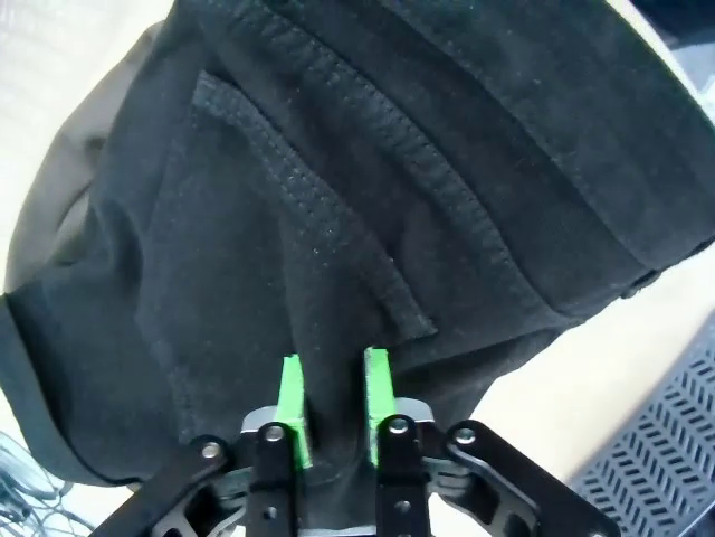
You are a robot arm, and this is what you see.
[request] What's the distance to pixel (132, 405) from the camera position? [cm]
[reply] 17
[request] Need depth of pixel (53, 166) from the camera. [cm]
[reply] 19
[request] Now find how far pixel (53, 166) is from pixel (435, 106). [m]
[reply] 0.22
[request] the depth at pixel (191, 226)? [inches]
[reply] 5
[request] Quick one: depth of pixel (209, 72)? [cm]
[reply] 11
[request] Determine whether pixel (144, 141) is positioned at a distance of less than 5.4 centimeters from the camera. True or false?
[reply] false
